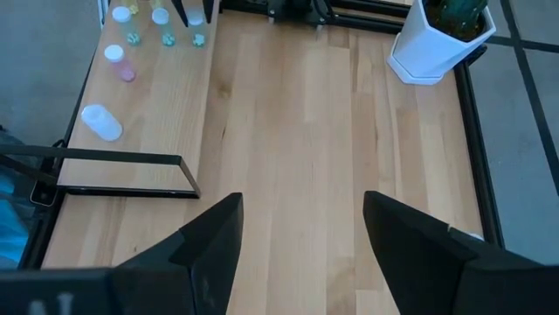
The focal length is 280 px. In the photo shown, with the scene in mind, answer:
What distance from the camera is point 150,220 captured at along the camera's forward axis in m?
0.45

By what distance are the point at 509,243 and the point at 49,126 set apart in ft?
7.80

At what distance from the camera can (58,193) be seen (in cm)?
42.8

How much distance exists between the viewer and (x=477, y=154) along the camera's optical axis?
549mm

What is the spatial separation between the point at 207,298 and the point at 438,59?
594 millimetres

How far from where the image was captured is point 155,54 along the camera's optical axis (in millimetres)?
496

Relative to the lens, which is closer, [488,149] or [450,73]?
[450,73]

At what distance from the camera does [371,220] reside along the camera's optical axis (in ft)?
0.33

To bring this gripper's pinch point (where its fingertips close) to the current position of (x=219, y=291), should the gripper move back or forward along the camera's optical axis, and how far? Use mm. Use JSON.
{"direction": "back", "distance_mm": 34}

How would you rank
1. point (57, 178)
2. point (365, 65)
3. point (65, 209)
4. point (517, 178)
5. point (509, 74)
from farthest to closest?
point (509, 74) > point (517, 178) > point (365, 65) > point (65, 209) > point (57, 178)

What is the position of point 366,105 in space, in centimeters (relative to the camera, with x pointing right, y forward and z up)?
(17.8, 57.0, 10.0)

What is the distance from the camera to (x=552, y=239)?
1.48 meters

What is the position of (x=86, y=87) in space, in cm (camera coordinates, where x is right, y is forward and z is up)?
(-31.8, 45.9, 11.2)

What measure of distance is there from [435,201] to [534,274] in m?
0.54

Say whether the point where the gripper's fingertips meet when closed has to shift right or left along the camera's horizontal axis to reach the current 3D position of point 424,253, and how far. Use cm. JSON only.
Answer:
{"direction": "right", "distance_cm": 2.6}

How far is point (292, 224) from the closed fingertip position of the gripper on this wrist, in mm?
375

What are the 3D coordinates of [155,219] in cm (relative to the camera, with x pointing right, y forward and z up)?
(-19.7, 44.6, -10.2)

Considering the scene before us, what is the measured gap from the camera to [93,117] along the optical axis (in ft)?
1.25

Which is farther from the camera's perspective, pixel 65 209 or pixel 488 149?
pixel 488 149

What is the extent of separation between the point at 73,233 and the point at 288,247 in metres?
0.33

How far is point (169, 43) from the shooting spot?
0.50 m

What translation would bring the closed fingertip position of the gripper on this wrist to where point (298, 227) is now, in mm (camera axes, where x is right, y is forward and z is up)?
(22, 362, -102)

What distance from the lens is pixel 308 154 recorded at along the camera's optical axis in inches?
20.38

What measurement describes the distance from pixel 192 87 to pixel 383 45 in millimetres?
429

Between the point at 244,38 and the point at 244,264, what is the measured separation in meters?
0.44

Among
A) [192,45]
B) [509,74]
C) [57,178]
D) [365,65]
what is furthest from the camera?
[509,74]

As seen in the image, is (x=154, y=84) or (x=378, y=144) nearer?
(x=154, y=84)
